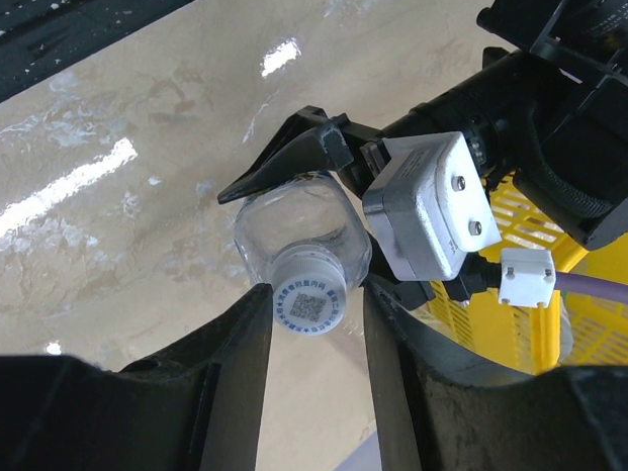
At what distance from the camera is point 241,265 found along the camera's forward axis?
447mm

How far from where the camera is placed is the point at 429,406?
0.057 meters

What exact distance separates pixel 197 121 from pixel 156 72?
5.3 centimetres

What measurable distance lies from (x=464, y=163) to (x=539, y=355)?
0.337 metres

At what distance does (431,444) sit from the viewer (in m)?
0.061

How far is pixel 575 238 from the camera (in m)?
0.198

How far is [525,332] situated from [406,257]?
1.074 ft

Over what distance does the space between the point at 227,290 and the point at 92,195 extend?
169 mm

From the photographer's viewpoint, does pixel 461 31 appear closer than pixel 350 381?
Yes

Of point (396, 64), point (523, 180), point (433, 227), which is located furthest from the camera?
point (396, 64)

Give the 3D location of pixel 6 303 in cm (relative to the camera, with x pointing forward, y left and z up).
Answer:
(34.0, 26.3, -5.8)

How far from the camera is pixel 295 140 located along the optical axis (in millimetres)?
193

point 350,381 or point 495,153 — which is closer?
point 495,153

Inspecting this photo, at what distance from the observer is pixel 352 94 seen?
0.445 metres

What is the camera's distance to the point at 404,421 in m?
0.073

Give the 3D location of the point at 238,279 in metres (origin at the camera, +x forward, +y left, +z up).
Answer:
(0.451, 0.086, -0.050)

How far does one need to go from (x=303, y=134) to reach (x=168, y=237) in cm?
25.2

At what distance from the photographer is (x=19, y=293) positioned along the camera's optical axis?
0.342m

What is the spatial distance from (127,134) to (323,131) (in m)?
0.235

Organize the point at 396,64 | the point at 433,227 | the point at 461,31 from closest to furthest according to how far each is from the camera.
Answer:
the point at 433,227 < the point at 396,64 < the point at 461,31

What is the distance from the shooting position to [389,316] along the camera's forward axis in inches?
4.16

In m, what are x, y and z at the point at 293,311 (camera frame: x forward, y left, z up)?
(0.152, 0.008, -0.029)

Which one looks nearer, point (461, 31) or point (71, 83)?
point (71, 83)
